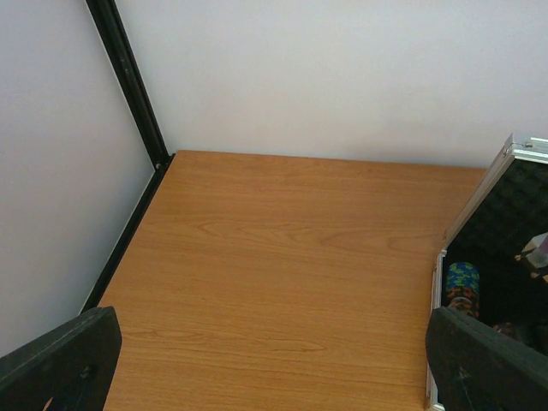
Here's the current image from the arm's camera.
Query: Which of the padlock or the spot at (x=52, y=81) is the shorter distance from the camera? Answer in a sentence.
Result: I don't see the padlock anywhere in the frame.
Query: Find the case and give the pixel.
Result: (x=514, y=214)
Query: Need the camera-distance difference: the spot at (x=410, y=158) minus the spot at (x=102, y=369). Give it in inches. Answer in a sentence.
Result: The spot at (x=410, y=158) is more remote from the camera than the spot at (x=102, y=369) by 22.2 inches.
